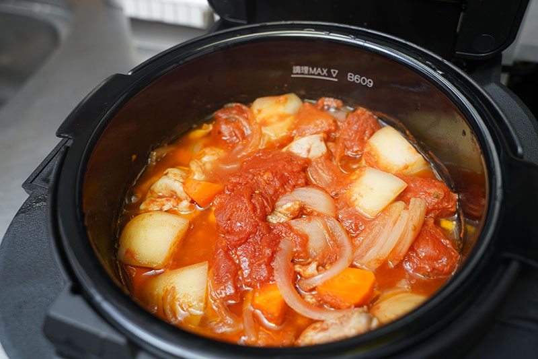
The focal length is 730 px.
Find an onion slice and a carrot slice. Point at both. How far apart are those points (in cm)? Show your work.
Onion slice: at (290, 289), depth: about 36.1 cm
Carrot slice: at (348, 288), depth: about 35.6 cm
Gap across the image: about 2.8 cm
Depth gap = 36.1 - 35.6 = 0.5 cm
Straight-line distance = sqrt(gap across the image^2 + depth gap^2) = sqrt(2.8^2 + 0.5^2) = 2.8 cm
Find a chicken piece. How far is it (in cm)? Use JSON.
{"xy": [338, 327], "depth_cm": 32.8}
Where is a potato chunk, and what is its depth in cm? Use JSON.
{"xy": [150, 238], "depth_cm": 38.9}
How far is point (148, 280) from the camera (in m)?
0.378
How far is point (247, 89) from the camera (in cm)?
46.5
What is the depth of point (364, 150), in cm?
43.6
